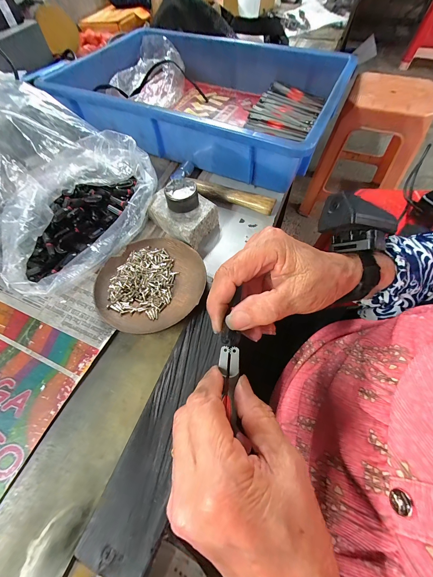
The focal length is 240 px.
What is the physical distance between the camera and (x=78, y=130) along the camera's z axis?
12.92 inches

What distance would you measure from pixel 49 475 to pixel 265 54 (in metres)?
0.638

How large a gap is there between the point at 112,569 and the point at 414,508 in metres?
0.187

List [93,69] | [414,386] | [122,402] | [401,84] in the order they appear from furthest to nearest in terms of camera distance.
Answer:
[401,84]
[93,69]
[122,402]
[414,386]

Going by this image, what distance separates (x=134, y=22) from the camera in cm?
61.1

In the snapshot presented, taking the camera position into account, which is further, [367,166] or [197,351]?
[367,166]

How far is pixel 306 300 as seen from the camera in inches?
6.47

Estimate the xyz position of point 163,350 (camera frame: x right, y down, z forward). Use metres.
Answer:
(-0.051, 0.059, 0.235)

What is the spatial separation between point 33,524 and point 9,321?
0.589ft

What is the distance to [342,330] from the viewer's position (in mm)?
346

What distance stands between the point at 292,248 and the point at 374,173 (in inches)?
59.33

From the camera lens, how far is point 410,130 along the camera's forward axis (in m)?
0.824

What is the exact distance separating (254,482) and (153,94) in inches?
23.06

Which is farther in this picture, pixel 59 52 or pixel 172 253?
pixel 59 52

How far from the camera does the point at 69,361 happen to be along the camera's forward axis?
230 mm

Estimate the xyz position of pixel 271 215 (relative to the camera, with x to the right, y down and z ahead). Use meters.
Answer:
(0.072, -0.096, 0.321)

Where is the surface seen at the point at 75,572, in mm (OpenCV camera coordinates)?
(-93, 188, 161)

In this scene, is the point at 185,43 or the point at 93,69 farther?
the point at 185,43

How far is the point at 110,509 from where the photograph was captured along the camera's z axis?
0.169m

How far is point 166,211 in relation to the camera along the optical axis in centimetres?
29.2

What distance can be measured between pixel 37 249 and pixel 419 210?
640 mm

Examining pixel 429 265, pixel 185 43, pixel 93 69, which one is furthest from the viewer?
pixel 185 43

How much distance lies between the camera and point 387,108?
2.783 feet
